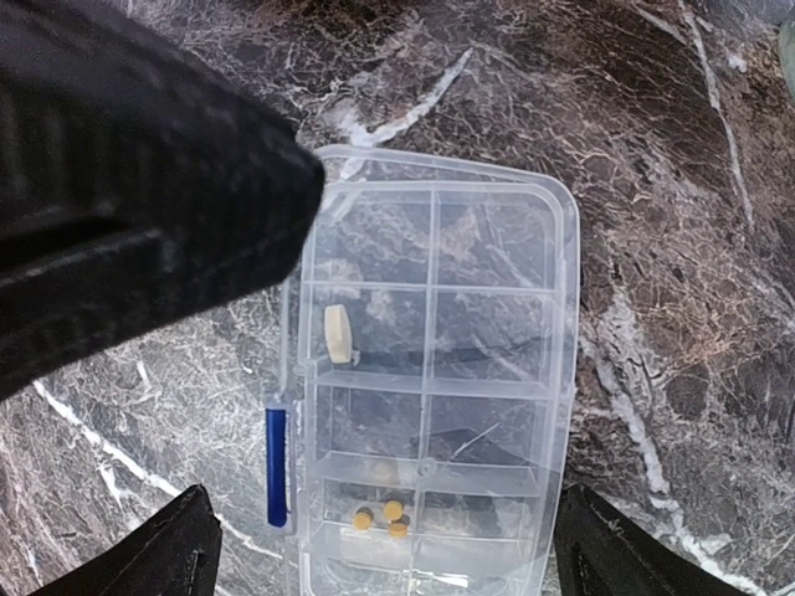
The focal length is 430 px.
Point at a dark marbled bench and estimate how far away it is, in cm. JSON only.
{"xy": [696, 311], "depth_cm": 10.3}
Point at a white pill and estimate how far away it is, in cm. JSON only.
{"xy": [337, 333], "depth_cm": 12.3}
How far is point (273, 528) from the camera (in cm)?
12.6
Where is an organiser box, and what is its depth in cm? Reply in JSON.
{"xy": [429, 385], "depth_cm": 11.7}
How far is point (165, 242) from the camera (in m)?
0.036
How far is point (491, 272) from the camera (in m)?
0.115
